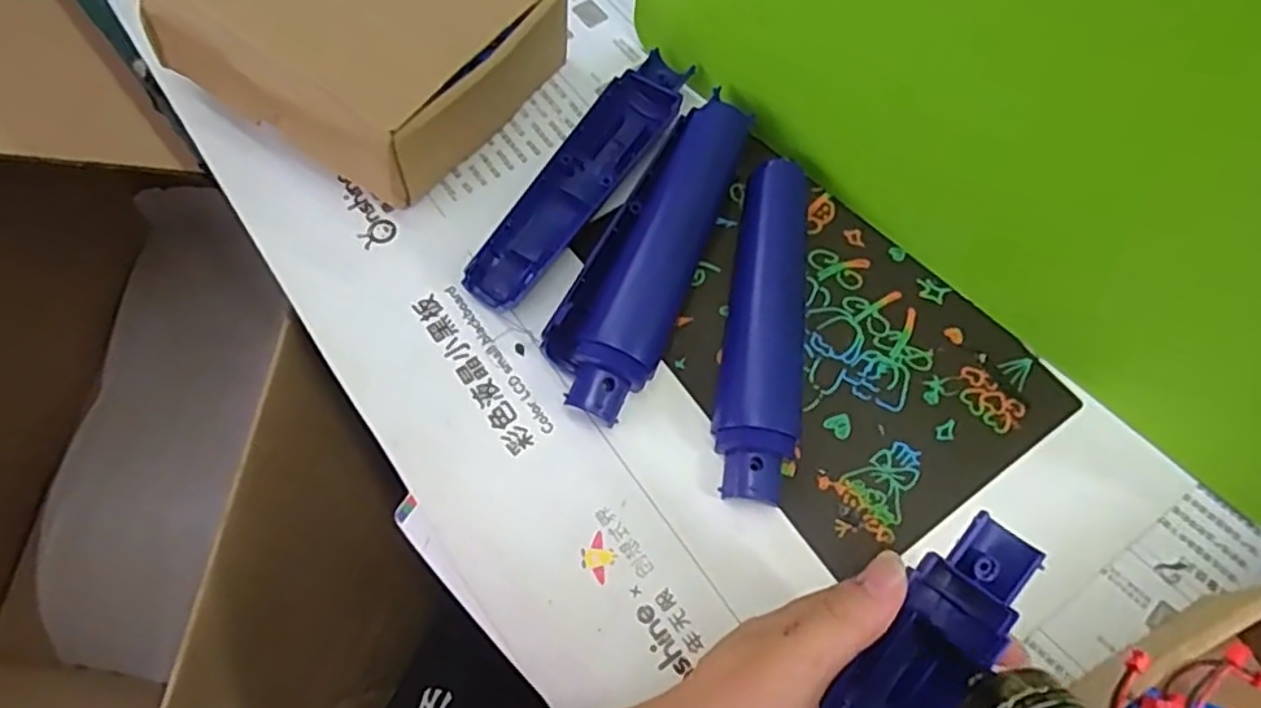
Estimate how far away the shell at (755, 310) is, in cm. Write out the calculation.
Opposite edges: (785, 160), (748, 500)
True size ≈ 16.1 cm
Size in the image = √((785 - 748)² + (500 - 160)²) = 342 px
Focal length ≈ 740 px
Distance = focal length · true size / size in the image = 740 · 16.1 / 342 = 34.8 cm
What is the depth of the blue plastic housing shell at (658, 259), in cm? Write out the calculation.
Opposite edges: (747, 113), (568, 402)
True size ≈ 16.4 cm
Size in the image = √((747 - 568)² + (402 - 113)²) = 340 px
Distance = focal length · true size / size in the image = 740 · 16.4 / 340 = 35.7 cm
